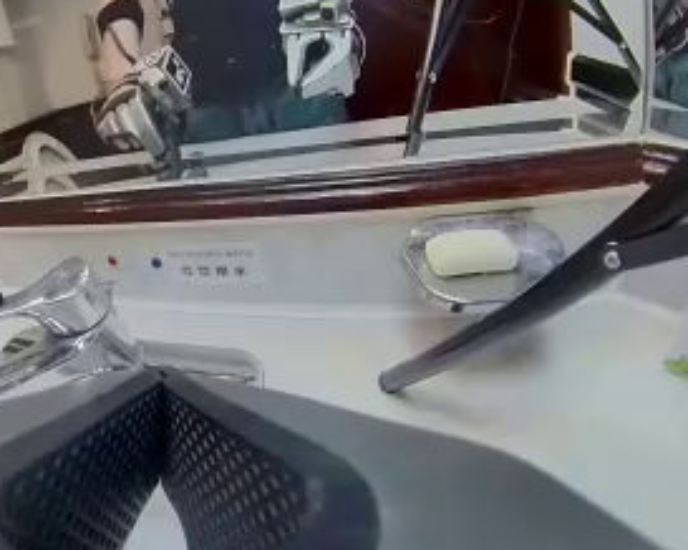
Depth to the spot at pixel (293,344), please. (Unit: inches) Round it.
Somewhere near 13 in.

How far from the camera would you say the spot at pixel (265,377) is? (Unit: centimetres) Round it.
30 cm from the camera.

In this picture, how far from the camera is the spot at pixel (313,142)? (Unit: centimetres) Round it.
The depth is 76 cm.

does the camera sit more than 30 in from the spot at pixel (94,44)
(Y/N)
Y

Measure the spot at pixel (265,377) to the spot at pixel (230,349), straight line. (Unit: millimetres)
Around 42 mm.

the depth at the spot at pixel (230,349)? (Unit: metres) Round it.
I'd estimate 0.32 m.

